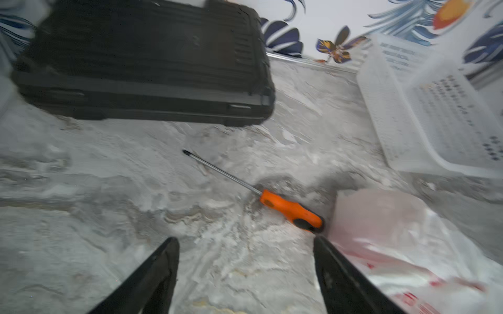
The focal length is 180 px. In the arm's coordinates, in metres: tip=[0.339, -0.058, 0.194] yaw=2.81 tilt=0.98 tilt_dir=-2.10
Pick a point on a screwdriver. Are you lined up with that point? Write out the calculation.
Screwdriver: at (310, 221)
Spot straight below the gripper: (211, 247)
Error right in the picture ≈ 0.143 m
Error up in the picture ≈ 0.032 m
Picture right, in the arm's axes = (cos(yaw), sin(yaw)) = (cos(2.81), sin(2.81)) = (-0.946, 0.326)
Picture up, in the arm's axes = (-sin(yaw), cos(yaw)) = (-0.326, -0.946)
Move = error right * picture right + error up * picture up = 0.143 * (-0.946, 0.326) + 0.032 * (-0.326, -0.946) = (-0.146, 0.016) m
New position = tip + move = (0.339, -0.058) + (-0.146, 0.016) = (0.193, -0.042) m
Distance to move = sqrt((-0.146)^2 + 0.016^2) = 0.147 m
Lined up (within 0.02 m)? 0.147 >= 0.02, so no
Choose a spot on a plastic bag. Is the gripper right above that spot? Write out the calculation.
Plastic bag: at (407, 247)
Spot straight below the gripper: (211, 247)
Error right in the picture ≈ 0.223 m
Error up in the picture ≈ -0.002 m
Picture right, in the arm's axes = (cos(yaw), sin(yaw)) = (cos(2.81), sin(2.81)) = (-0.946, 0.326)
Picture up, in the arm's axes = (-sin(yaw), cos(yaw)) = (-0.326, -0.946)
Move = error right * picture right + error up * picture up = 0.223 * (-0.946, 0.326) + (-0.002) * (-0.326, -0.946) = (-0.210, 0.075) m
New position = tip + move = (0.339, -0.058) + (-0.210, 0.075) = (0.129, 0.017) m
Distance to move = sqrt((-0.210)^2 + 0.075^2) = 0.223 m
Lined up (within 0.02 m)? 0.223 >= 0.02, so no
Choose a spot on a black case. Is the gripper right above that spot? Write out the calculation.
Black case: at (123, 59)
Spot straight below the gripper: (211, 247)
Error right in the picture ≈ -0.159 m
Error up in the picture ≈ 0.235 m
Picture right, in the arm's axes = (cos(yaw), sin(yaw)) = (cos(2.81), sin(2.81)) = (-0.946, 0.326)
Picture up, in the arm's axes = (-sin(yaw), cos(yaw)) = (-0.326, -0.946)
Move = error right * picture right + error up * picture up = -0.159 * (-0.946, 0.326) + 0.235 * (-0.326, -0.946) = (0.074, -0.274) m
New position = tip + move = (0.339, -0.058) + (0.074, -0.274) = (0.413, -0.332) m
Distance to move = sqrt(0.074^2 + (-0.274)^2) = 0.284 m
Lined up (within 0.02 m)? 0.284 >= 0.02, so no
